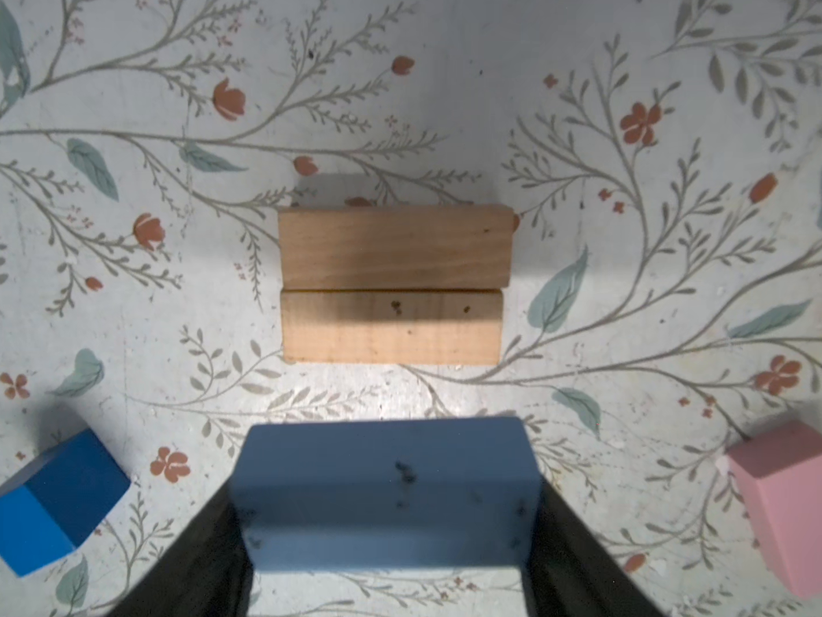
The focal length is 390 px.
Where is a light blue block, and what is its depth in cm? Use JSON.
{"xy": [354, 495], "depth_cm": 7.8}
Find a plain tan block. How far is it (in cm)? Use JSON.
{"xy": [338, 326], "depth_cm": 13.2}
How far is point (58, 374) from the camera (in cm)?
15.6
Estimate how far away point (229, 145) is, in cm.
13.3
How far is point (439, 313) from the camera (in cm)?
13.0
